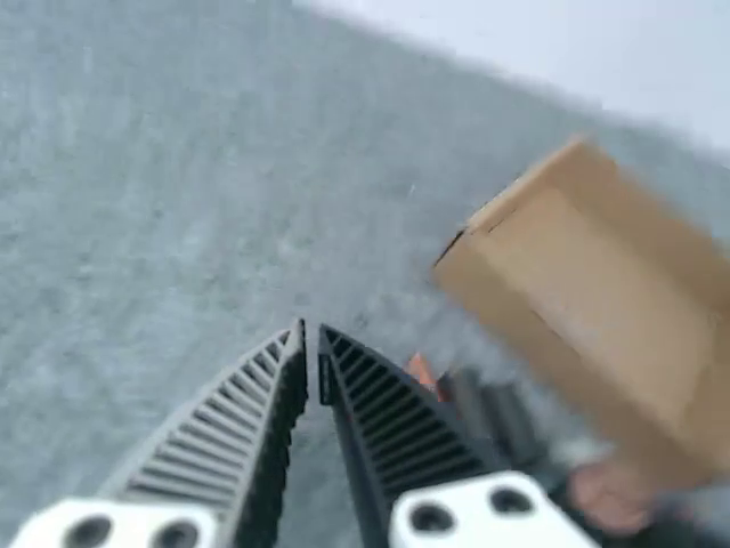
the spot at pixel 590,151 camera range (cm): 33.8
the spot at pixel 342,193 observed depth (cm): 29.7
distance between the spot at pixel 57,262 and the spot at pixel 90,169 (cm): 6.6
